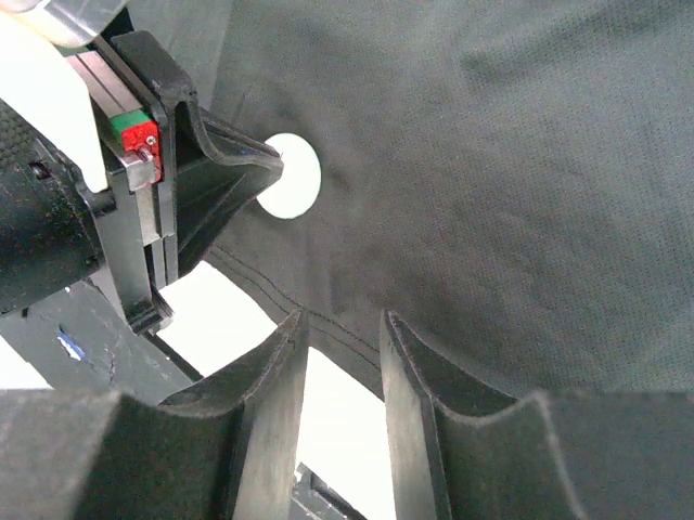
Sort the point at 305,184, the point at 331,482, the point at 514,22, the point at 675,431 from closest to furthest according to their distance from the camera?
the point at 675,431 → the point at 514,22 → the point at 305,184 → the point at 331,482

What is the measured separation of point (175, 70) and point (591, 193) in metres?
0.145

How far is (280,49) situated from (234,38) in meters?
0.031

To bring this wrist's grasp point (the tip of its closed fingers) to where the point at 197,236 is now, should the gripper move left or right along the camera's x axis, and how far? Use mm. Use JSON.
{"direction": "left", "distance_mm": 63}

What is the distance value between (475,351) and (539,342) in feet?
0.088

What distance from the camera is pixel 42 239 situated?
0.106m

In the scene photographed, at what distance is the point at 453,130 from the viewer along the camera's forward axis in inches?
6.98

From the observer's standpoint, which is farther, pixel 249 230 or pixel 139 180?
pixel 249 230

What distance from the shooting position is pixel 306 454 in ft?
0.814

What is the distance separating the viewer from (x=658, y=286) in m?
0.152

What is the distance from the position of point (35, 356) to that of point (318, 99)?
0.361 m

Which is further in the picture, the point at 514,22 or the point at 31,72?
the point at 514,22

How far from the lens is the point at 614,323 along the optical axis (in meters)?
0.161

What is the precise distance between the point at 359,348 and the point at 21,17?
0.576 feet

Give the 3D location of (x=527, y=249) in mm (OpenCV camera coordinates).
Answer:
(73, -6, 171)

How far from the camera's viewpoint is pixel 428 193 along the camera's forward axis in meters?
0.187

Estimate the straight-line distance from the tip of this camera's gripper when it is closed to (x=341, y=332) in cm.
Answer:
7.2

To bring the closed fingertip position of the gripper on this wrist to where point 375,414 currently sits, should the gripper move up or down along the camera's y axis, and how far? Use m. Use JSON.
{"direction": "down", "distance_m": 0.058}

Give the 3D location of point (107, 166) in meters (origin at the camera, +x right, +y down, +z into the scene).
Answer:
(-0.051, -0.021, 0.089)

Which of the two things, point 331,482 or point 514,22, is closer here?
point 514,22

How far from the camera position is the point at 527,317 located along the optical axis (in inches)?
6.90

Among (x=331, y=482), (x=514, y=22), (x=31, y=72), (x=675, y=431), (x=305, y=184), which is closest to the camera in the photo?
(x=675, y=431)

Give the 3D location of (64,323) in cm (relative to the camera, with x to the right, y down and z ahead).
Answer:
(-23.5, 4.9, 35.1)

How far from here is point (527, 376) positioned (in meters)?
0.179

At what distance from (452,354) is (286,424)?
4.46 inches

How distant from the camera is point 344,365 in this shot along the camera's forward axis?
223mm

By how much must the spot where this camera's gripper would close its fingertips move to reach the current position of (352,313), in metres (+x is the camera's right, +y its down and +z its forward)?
(0.004, 0.005, 0.066)
